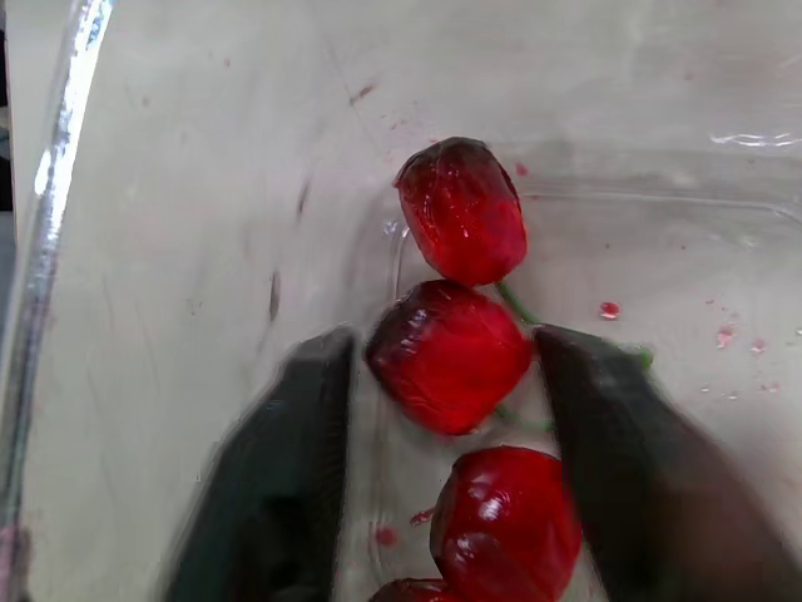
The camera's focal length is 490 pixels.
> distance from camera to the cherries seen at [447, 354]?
9.1 cm
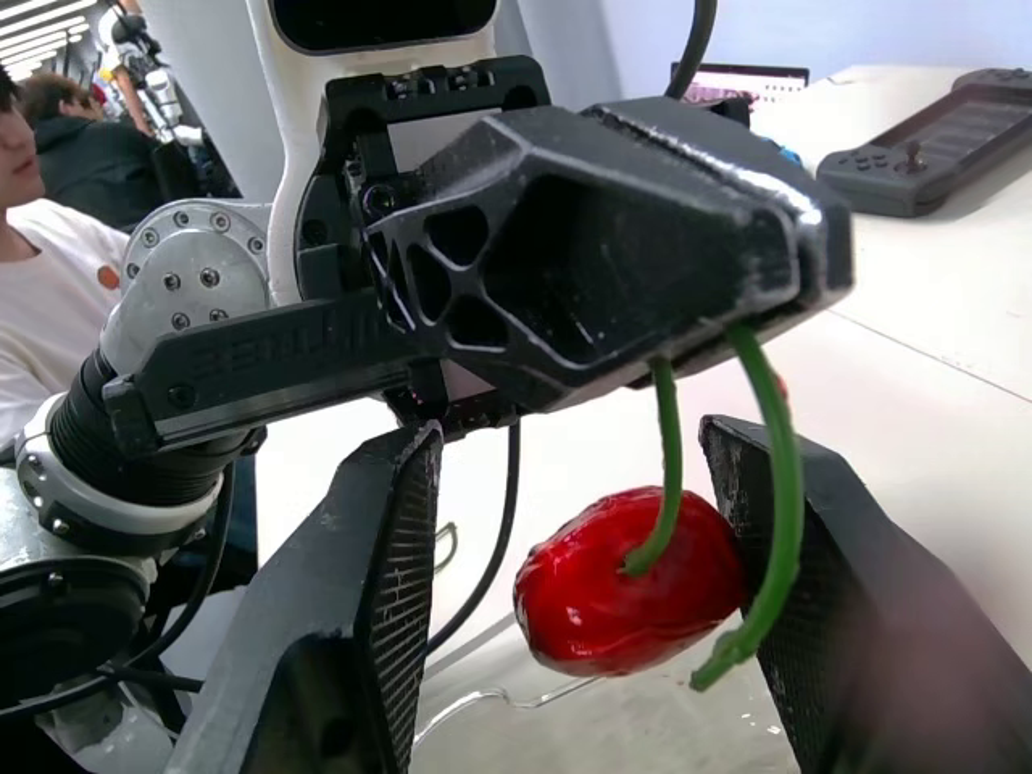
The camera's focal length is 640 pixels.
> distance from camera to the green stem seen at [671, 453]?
7.5 cm
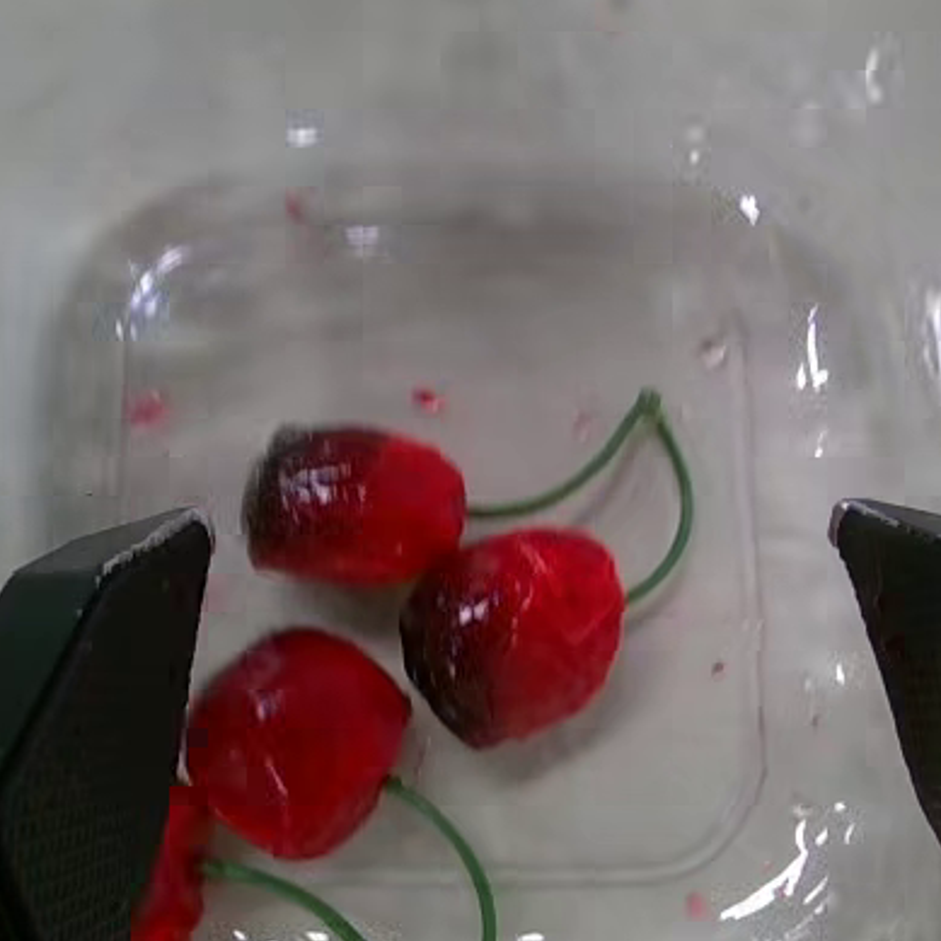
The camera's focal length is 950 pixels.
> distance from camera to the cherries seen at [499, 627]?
13.0 cm
